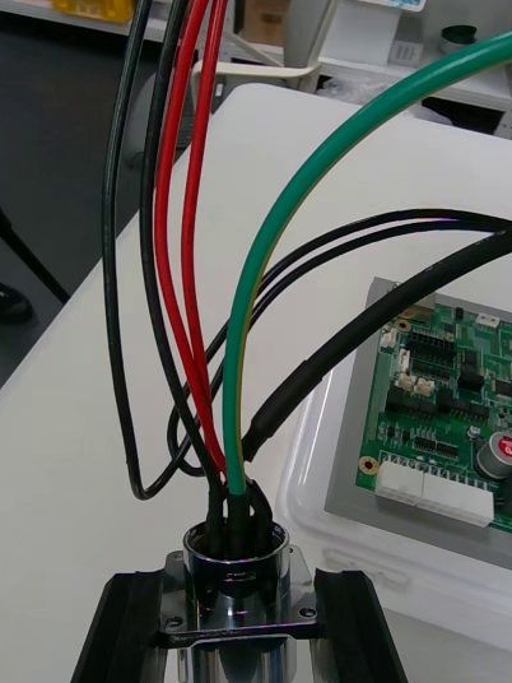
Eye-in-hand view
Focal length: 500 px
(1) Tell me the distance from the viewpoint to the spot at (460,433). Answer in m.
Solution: 0.253 meters
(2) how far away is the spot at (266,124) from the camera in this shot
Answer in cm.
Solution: 76.9 centimeters
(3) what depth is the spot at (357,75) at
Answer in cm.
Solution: 246.8 centimeters
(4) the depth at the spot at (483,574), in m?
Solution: 0.236 meters
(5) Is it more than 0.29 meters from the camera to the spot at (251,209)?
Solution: yes
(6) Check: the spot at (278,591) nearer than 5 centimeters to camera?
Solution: no
